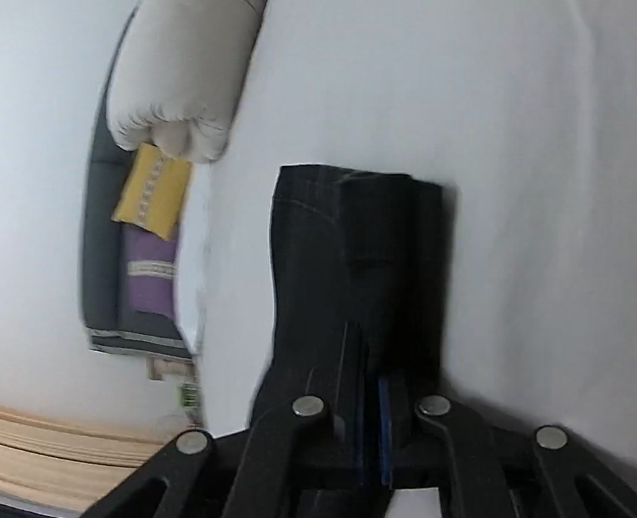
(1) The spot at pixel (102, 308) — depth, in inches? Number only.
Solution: 72.4
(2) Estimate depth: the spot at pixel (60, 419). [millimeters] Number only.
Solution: 1832
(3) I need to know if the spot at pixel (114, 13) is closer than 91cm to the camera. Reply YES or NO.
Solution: NO.
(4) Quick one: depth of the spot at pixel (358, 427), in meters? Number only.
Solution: 0.082
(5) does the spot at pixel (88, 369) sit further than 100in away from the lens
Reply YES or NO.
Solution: NO.
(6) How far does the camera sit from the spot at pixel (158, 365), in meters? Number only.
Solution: 2.065
